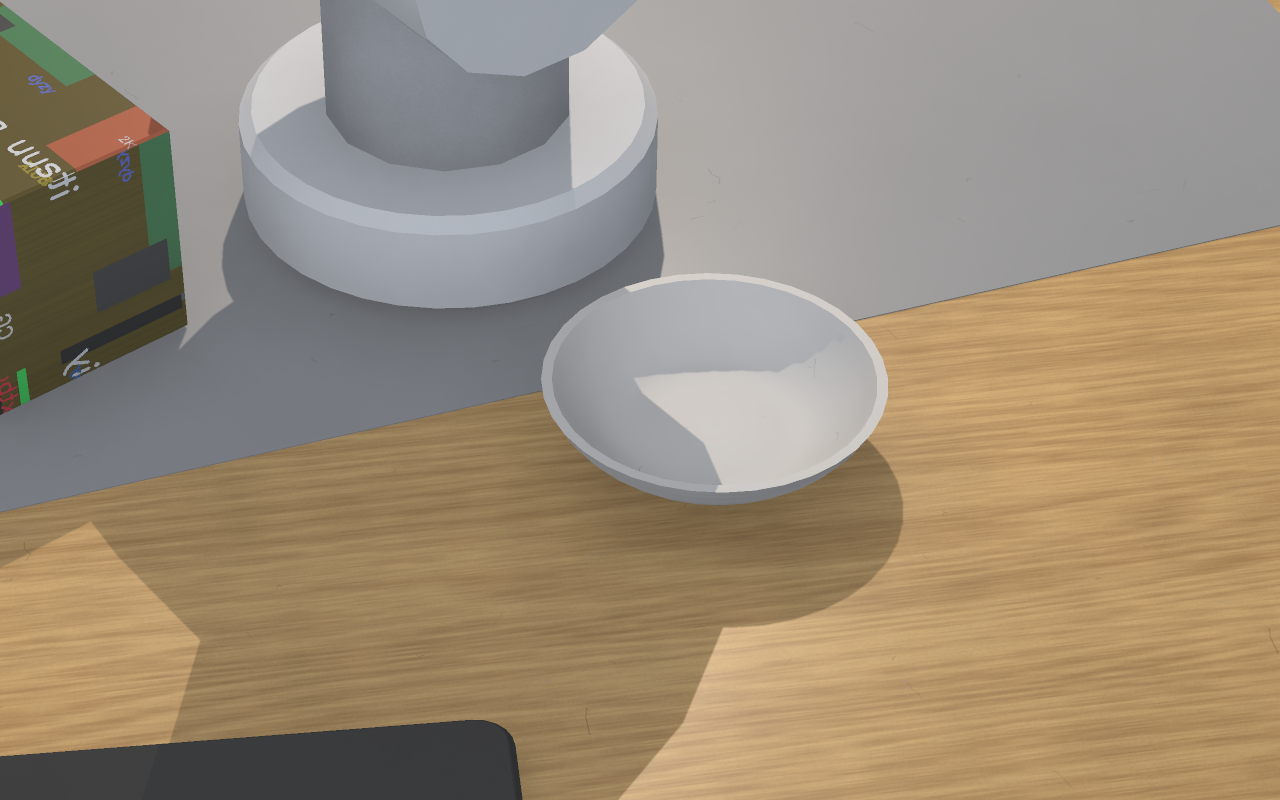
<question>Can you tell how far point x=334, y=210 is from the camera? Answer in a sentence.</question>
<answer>I'd estimate 93.6 centimetres.</answer>
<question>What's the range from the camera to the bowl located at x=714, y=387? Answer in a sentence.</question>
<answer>It's 92.0 centimetres away.</answer>
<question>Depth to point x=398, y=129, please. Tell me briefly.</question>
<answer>Estimated at 94.1 centimetres.</answer>
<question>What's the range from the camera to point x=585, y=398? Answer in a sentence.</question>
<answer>I'd say 90.5 centimetres.</answer>
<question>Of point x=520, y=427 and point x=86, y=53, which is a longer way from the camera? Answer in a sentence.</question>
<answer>Point x=86, y=53, it's more distant.</answer>
